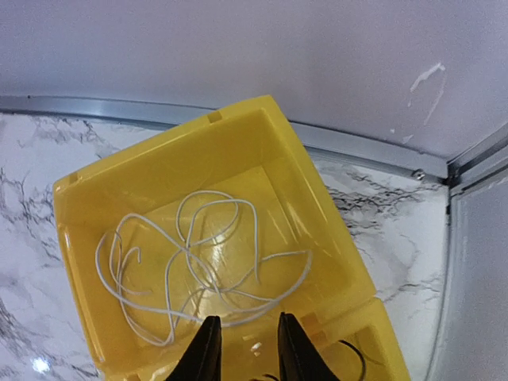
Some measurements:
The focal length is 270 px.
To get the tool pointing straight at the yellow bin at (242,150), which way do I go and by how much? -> Left by 0.4 centimetres / up by 3.3 centimetres.
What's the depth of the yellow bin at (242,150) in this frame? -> 17.6 centimetres.
